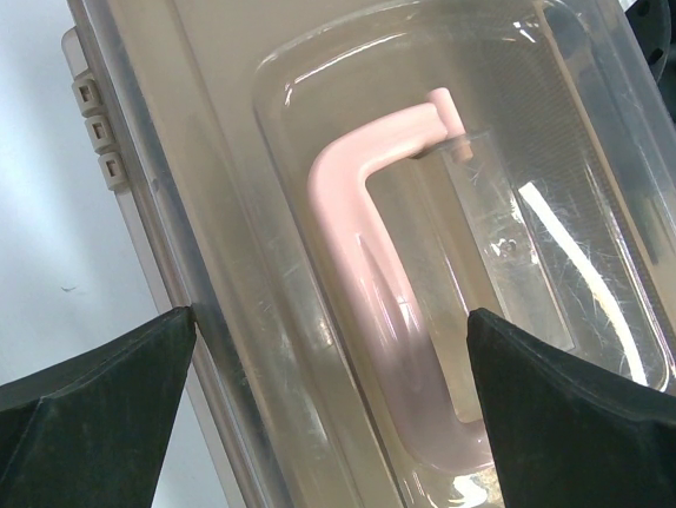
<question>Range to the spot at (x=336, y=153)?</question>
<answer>132 mm</answer>
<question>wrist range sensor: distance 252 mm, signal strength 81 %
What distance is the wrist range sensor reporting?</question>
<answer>The wrist range sensor is reporting a distance of 252 mm.</answer>
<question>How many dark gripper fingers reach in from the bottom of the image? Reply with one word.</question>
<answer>Two</answer>
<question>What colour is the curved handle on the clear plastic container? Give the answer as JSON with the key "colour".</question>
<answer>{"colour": "pink"}</answer>
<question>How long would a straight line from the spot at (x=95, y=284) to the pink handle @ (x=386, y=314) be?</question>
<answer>236 mm</answer>
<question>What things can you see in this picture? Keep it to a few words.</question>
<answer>Clear plastic container, curved handle, two dark gripper fingers, white surface</answer>
